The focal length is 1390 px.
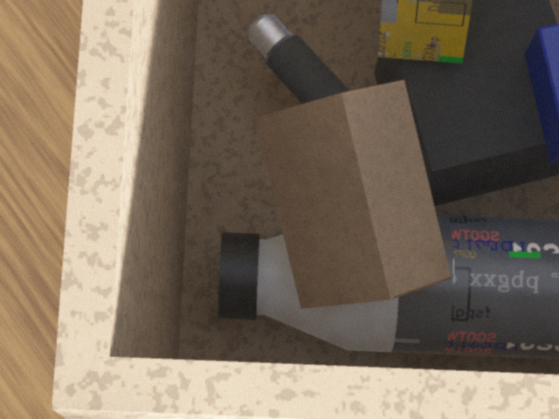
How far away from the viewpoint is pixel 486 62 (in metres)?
0.469

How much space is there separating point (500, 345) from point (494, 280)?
2.4 centimetres

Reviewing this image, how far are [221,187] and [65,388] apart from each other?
240 mm

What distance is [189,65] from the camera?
493 millimetres

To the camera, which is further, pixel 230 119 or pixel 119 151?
pixel 230 119

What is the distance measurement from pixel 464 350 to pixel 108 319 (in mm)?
213

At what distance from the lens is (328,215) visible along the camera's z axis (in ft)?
1.384

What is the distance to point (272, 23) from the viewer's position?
494 mm

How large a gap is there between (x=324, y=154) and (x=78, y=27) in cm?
15.5

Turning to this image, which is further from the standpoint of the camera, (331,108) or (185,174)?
(185,174)

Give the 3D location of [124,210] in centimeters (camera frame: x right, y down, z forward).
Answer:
(-3.3, 0.0, 29.8)

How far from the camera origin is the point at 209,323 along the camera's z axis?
1.647 feet

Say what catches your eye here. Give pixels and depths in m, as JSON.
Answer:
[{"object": "bottle", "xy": [438, 319], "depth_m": 0.460}, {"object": "plug", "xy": [293, 61], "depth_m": 0.487}]

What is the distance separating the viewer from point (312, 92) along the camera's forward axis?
0.485 metres

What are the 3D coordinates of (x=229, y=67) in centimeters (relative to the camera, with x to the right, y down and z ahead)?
(-1.9, -5.4, 52.5)

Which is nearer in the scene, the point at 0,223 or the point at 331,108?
the point at 331,108

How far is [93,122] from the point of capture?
0.293 meters

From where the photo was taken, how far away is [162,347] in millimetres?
423
